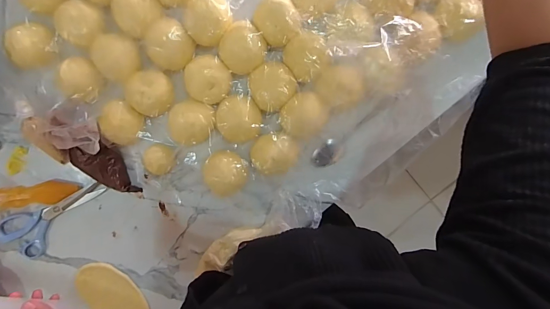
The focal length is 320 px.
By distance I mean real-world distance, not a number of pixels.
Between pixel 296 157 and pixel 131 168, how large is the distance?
0.905ft

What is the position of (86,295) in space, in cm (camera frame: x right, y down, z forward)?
(-32.7, 24.5, 55.9)

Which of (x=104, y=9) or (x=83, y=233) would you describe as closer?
(x=104, y=9)

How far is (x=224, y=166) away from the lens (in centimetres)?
49.2

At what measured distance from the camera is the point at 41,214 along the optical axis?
1.777 feet

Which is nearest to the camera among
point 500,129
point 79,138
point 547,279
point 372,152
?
point 547,279

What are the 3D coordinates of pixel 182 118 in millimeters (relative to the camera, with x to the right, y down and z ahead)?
(-140, -54, 486)

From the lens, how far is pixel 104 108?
18.68 inches

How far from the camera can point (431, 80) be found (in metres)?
0.497

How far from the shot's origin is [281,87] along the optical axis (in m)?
0.481

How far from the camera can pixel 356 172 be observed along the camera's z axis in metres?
0.539

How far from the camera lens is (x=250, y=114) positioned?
491mm

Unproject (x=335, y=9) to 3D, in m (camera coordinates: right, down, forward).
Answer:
(0.087, -0.209, 0.466)

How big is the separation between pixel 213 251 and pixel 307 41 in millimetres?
364

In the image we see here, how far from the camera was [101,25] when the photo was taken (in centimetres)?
48.0

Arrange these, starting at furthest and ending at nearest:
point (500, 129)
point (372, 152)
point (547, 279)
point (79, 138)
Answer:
point (372, 152) → point (79, 138) → point (500, 129) → point (547, 279)

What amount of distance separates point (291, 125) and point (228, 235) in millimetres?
207

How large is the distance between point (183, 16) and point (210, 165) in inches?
8.88

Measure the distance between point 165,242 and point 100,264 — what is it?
0.396 feet

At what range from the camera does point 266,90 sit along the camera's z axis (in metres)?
0.485

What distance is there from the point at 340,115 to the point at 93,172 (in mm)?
401

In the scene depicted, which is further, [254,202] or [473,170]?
[254,202]
